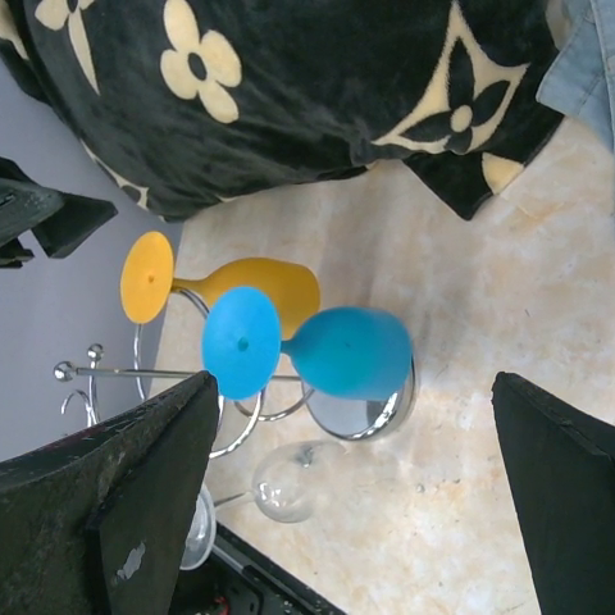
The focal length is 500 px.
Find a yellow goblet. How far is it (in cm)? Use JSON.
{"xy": [147, 276], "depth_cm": 40.5}
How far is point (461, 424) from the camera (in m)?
0.49
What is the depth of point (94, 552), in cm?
7.9
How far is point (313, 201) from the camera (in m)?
0.64
